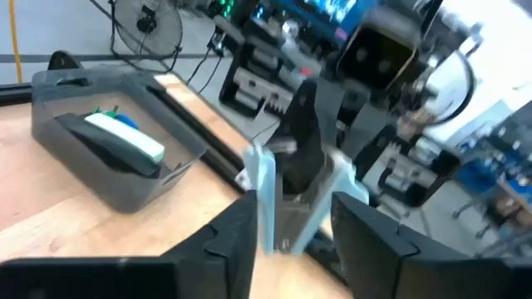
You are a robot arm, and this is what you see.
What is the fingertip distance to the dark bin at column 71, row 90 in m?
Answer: 0.382
